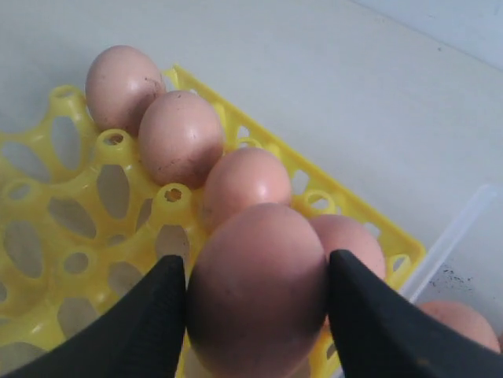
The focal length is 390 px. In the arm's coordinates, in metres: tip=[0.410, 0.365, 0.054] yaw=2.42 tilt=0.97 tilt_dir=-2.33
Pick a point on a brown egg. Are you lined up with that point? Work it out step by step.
Brown egg: at (255, 272)
Going straight down, the gripper lands at: (255, 282)
Offset right in the picture ≈ -0.002 m
Offset up in the picture ≈ -0.006 m (measured parallel to the ground, though from here the point appears above the landing spot)
Picture right, in the arm's axes = (cos(yaw), sin(yaw)) = (cos(2.42), sin(2.42)) = (-0.751, 0.661)
Picture up, in the arm's axes = (-sin(yaw), cos(yaw)) = (-0.661, -0.751)
Move = offset right * picture right + offset up * picture up = -0.002 * (-0.751, 0.661) + (-0.006) * (-0.661, -0.751) = (0.005, 0.003) m
Goal = tip + move = (0.410, 0.365) + (0.005, 0.003) = (0.415, 0.368) m
Length of the move = sqrt(0.005^2 + 0.003^2) = 0.006 m
Lined up (within 0.02 m)? 0.006 < 0.02, so yes
